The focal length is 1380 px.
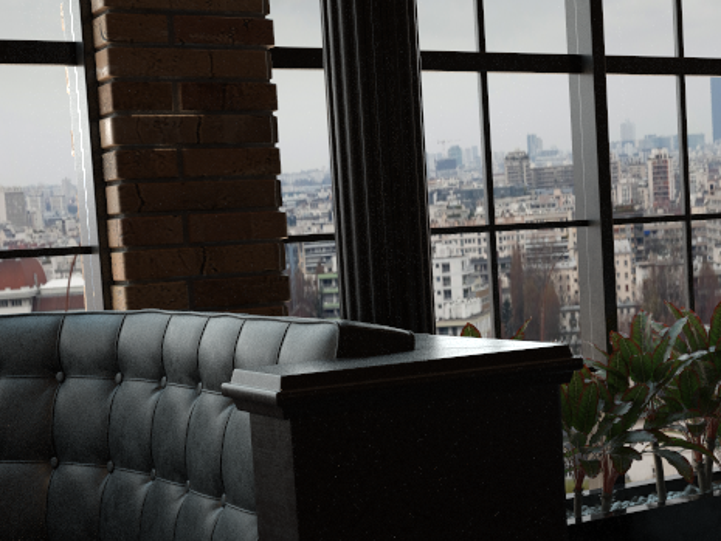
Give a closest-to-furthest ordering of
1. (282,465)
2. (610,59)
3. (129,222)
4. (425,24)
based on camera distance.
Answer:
1. (282,465)
2. (129,222)
3. (425,24)
4. (610,59)

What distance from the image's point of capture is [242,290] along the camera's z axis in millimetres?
3892

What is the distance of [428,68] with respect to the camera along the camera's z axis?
439cm

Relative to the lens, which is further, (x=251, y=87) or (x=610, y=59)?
(x=610, y=59)

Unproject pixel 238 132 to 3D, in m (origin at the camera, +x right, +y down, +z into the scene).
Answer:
(-0.34, -0.38, 3.89)

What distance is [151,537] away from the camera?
2520mm

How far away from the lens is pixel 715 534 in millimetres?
4188

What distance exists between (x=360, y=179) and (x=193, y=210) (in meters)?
1.09

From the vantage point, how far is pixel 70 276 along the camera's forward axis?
153 inches

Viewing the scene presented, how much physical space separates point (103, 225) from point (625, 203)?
186cm

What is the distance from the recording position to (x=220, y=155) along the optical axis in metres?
3.87

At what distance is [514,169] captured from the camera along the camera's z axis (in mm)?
4550

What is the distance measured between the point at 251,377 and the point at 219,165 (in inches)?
81.4

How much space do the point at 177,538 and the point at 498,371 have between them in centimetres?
78

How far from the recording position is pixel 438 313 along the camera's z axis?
4.41 m

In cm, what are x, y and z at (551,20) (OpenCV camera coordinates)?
(64, -84, 462)

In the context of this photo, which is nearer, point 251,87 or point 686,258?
point 251,87

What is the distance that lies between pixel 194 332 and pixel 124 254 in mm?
1304

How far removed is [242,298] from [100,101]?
0.65m

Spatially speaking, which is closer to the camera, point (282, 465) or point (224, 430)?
point (282, 465)

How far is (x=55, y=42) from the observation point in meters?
3.86

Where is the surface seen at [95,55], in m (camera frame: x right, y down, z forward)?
(-0.71, -0.58, 3.84)

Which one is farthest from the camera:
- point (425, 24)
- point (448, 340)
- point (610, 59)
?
point (610, 59)
